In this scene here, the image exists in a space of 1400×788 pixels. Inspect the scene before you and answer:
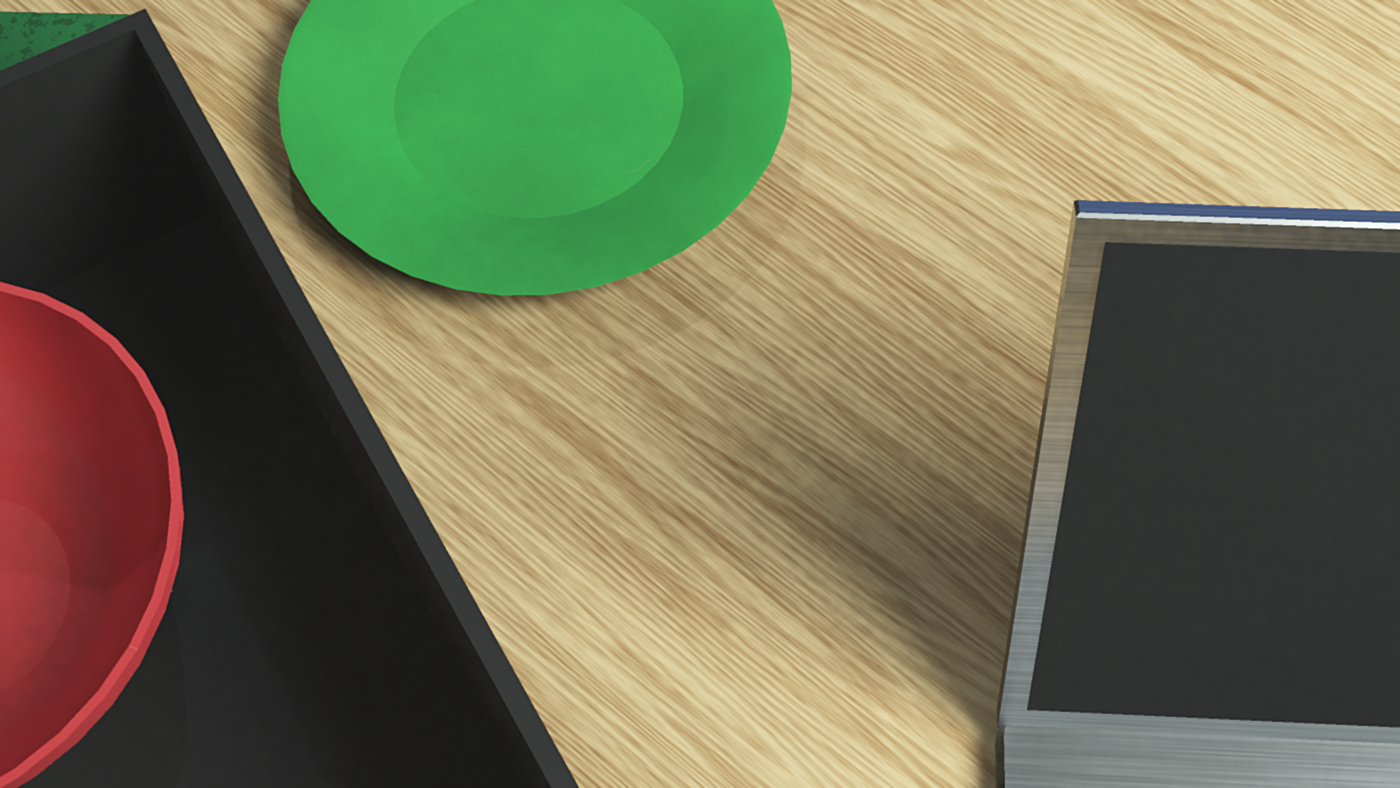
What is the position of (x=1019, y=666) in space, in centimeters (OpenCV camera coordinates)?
(10.8, 9.2, 66.0)

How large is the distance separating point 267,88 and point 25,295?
0.751 feet

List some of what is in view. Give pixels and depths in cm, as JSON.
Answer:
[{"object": "plate", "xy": [532, 131], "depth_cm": 81.9}]

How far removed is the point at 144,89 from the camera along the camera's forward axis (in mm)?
728

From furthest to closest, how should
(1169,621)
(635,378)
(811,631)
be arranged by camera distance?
(635,378), (811,631), (1169,621)

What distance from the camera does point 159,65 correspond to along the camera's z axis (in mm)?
693

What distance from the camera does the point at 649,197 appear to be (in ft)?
2.61

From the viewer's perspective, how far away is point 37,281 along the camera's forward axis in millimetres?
781

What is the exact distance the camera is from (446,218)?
0.79 metres

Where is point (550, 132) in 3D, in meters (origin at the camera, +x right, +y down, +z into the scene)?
(-0.063, -0.110, 0.818)

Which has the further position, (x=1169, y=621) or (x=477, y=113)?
(x=477, y=113)

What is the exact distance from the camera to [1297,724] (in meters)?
0.67

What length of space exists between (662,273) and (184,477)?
0.667 feet

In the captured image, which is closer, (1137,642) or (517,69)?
(1137,642)

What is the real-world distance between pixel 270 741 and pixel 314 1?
1.067ft

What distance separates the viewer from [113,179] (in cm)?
75.7

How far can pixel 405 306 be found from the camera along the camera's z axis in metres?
0.78

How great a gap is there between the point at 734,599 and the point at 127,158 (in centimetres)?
28.8
